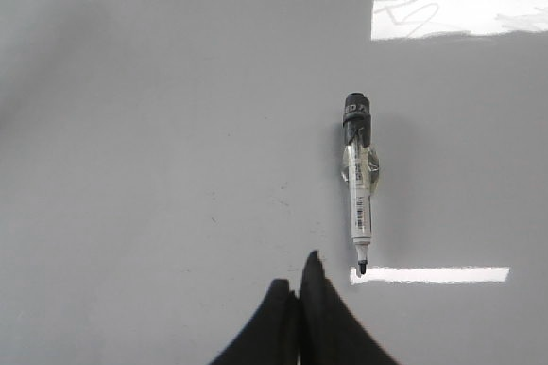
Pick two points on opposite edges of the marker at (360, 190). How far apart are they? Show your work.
Physical size ≈ 13.6 cm
Opposite edges: (360, 93), (360, 275)
Apparent size = 275 - 93 = 182 px
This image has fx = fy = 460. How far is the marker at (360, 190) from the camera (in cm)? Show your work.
Distance from the camera = focal length × physical size / apparent size = 460 × 13.6 / 182 = 34.4 cm
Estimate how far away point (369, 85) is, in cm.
38.3
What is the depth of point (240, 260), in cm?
35.6
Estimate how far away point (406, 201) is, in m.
0.36
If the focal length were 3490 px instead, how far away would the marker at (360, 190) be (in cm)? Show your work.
Distance from the camera = focal length × physical size / apparent size = 3490 × 13.6 / 182 = 260.8 cm
